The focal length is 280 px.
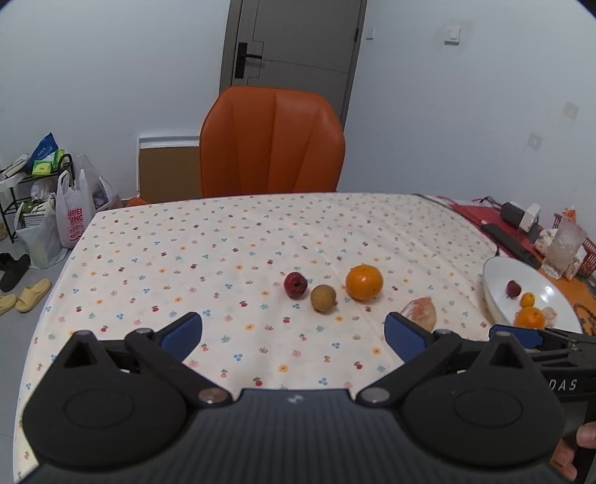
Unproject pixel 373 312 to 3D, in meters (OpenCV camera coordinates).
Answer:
(0.084, 0.069, 0.283)

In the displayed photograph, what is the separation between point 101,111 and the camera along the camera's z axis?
124.3 centimetres

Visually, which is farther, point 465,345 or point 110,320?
point 110,320

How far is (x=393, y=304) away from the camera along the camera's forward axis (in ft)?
0.969

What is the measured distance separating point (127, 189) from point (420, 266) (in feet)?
6.058

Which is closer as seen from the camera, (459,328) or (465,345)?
(465,345)

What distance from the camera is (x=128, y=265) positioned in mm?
284

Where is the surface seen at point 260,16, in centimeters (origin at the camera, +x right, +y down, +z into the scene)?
(-20.6, -140.9, 123.3)

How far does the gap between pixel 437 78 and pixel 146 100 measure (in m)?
1.624

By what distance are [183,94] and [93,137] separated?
65.0 centimetres

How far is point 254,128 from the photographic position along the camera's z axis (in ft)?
2.853

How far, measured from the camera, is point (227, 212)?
411mm

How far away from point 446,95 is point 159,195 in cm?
170.6

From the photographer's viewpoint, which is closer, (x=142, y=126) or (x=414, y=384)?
(x=414, y=384)

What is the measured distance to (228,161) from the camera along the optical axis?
86.5cm

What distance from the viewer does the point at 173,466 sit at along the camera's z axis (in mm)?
35

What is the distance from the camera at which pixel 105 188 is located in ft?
4.392

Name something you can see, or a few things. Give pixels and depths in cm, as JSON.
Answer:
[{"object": "orange chair", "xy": [272, 142], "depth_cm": 91.8}, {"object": "flowered tablecloth", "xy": [224, 261], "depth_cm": 31.8}]
